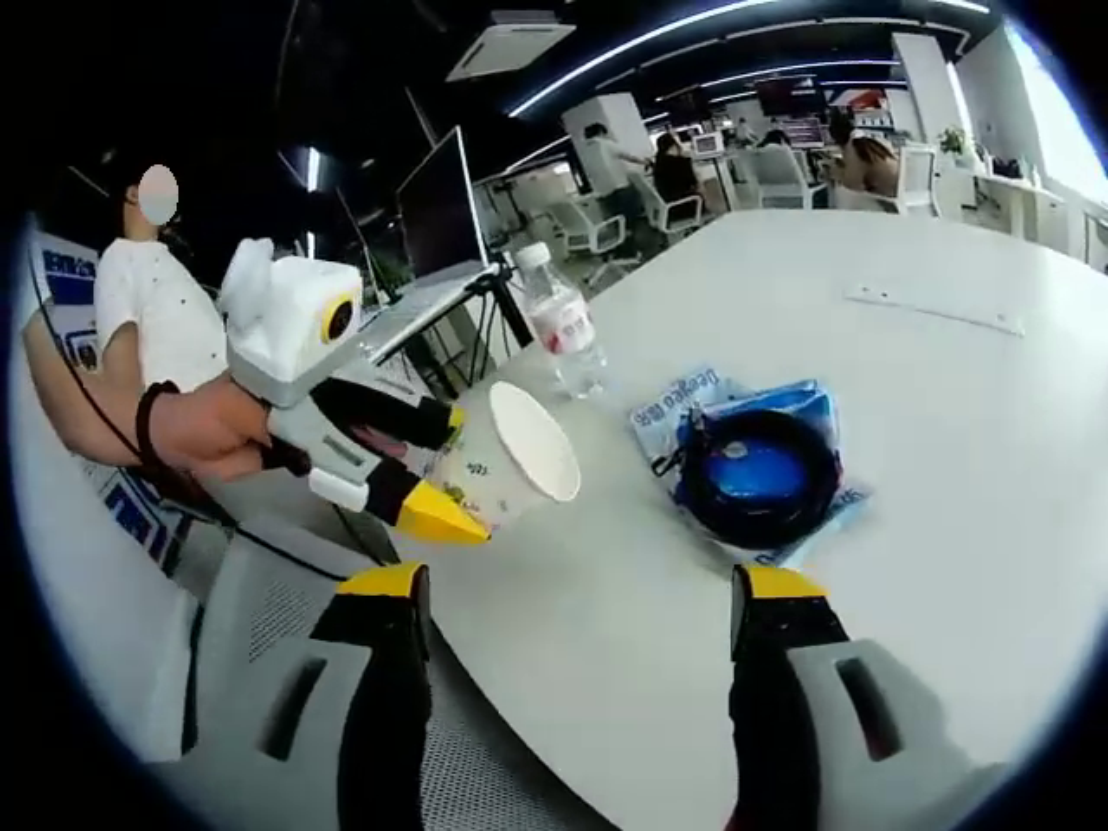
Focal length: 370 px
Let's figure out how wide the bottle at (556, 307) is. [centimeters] About 6.0 cm across.
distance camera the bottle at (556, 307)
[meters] Approximately 0.348 m.
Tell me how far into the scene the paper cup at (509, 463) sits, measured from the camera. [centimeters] About 16.5 cm from the camera.
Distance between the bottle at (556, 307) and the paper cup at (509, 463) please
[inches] That's roughly 8.7 in.
